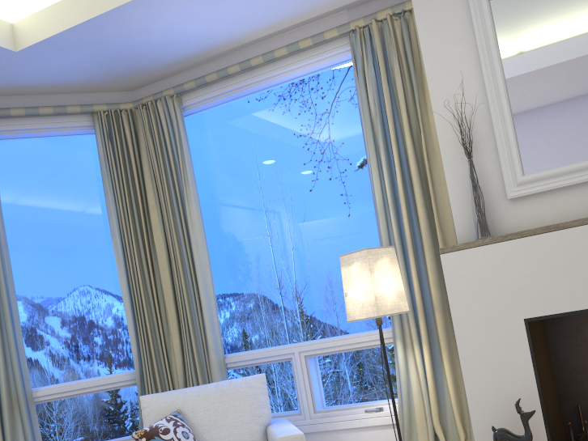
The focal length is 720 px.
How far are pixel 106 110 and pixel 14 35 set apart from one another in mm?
742

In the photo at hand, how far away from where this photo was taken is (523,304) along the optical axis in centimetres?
287

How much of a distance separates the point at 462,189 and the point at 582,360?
3.14 ft

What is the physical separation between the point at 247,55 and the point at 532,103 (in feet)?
5.68

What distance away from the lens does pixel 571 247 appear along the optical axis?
9.21 feet

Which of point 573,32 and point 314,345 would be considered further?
point 314,345

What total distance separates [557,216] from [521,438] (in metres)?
0.91

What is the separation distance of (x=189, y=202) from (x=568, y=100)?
2164 mm

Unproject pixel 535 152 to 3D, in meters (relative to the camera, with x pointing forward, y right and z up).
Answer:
(2.98, 1.00, 0.28)

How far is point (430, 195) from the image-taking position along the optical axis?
11.4 ft

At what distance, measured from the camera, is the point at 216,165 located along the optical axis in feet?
14.0

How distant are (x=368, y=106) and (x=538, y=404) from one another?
168 centimetres

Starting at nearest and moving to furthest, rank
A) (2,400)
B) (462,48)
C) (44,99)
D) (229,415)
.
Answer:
(462,48), (229,415), (2,400), (44,99)

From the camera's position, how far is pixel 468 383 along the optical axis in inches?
116

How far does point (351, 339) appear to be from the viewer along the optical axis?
3727 mm

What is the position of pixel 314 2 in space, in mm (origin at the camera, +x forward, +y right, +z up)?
(3701, 106, 1095)

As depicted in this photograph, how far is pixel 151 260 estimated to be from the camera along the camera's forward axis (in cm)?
430

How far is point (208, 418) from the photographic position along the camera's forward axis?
11.2 feet

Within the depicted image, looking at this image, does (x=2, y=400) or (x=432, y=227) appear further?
(x=2, y=400)

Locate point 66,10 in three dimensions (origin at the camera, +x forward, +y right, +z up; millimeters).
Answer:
(3549, -1093, 1007)

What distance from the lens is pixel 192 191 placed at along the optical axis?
4183 millimetres

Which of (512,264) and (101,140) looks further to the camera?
(101,140)

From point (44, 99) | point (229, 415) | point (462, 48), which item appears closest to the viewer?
point (462, 48)
